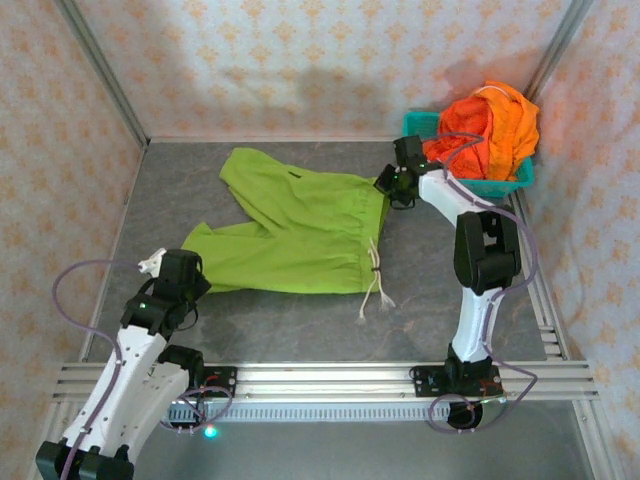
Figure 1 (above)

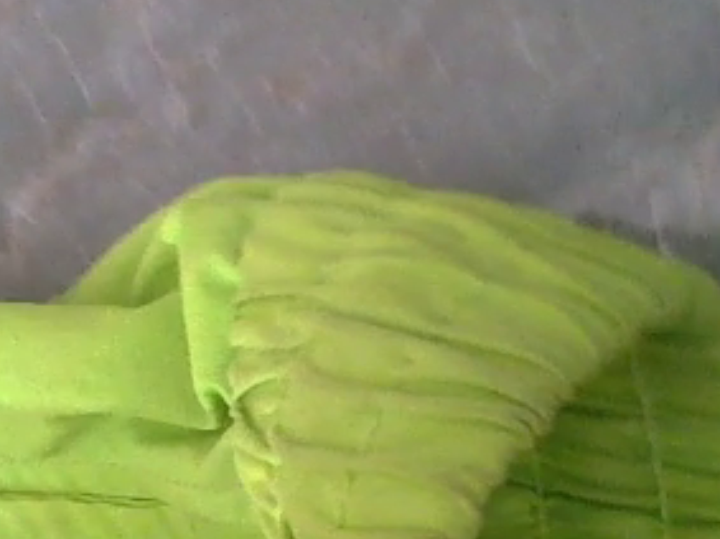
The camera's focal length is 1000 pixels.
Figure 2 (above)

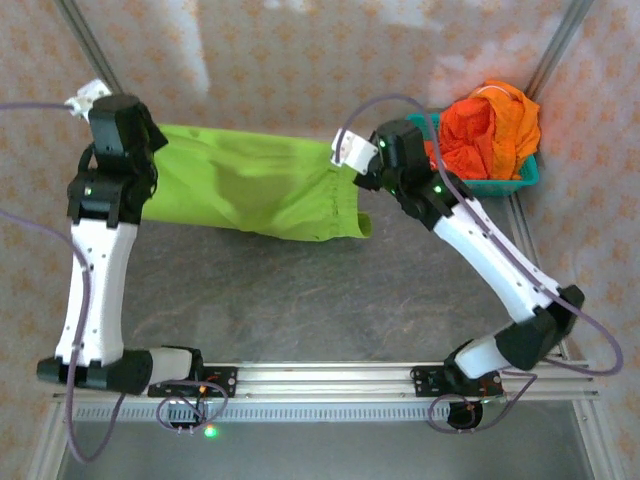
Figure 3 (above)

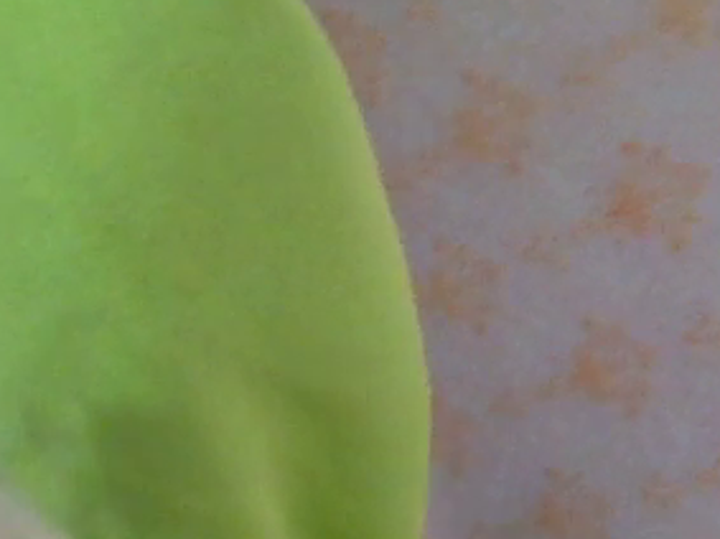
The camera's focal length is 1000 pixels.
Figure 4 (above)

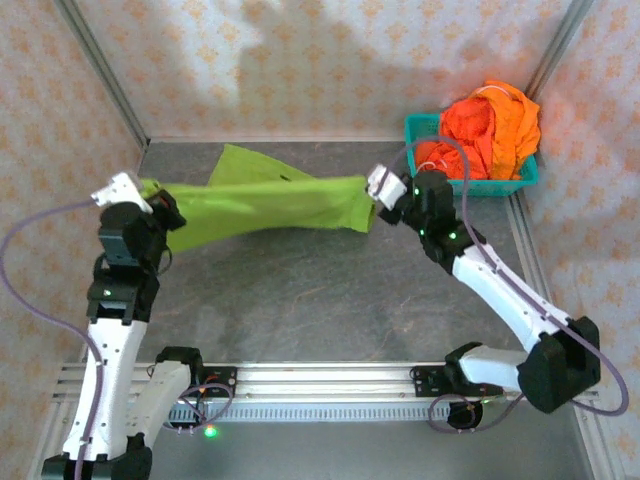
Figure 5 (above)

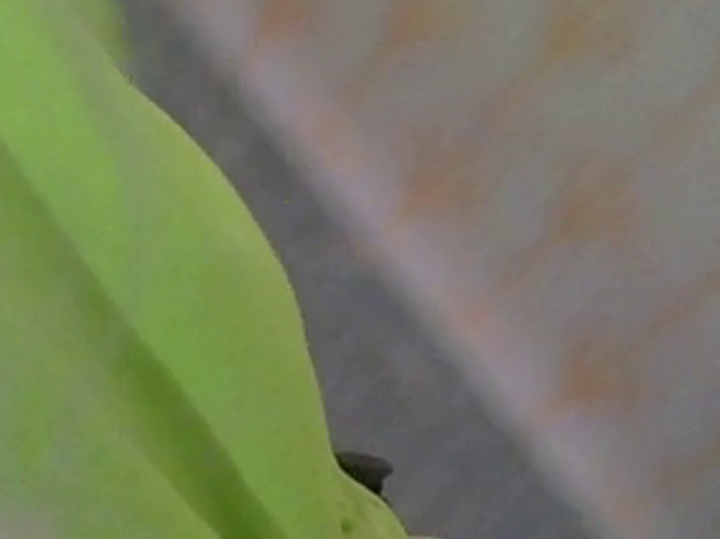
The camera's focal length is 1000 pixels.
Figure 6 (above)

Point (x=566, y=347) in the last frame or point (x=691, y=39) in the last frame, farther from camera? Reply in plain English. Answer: Between point (x=691, y=39) in the last frame and point (x=566, y=347) in the last frame, the one that lies farther from the camera is point (x=566, y=347) in the last frame.
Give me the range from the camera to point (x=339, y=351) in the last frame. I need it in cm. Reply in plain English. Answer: The camera is separated from point (x=339, y=351) in the last frame by 50.1 cm.
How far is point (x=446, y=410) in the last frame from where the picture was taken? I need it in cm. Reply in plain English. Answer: Point (x=446, y=410) in the last frame has a depth from the camera of 51.7 cm.
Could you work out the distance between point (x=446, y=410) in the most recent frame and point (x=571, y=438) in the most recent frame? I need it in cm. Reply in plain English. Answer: Measured point to point, point (x=446, y=410) in the most recent frame and point (x=571, y=438) in the most recent frame are 8.4 cm apart.
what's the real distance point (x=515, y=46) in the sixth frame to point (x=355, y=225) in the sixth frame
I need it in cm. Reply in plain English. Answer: Taking depth into account, point (x=515, y=46) in the sixth frame and point (x=355, y=225) in the sixth frame are 13.1 cm apart.
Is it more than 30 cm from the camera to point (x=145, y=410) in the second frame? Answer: no
